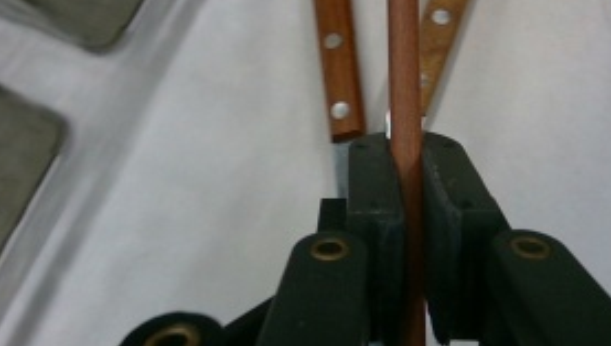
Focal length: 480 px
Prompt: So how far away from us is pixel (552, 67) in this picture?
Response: 16.6 cm

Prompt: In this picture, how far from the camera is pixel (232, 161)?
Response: 18.0 cm

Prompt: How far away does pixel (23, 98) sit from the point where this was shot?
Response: 19.9 cm

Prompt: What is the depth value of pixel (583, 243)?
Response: 15.2 cm

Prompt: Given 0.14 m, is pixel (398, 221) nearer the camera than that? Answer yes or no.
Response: yes

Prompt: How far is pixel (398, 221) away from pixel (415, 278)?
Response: 1.9 cm

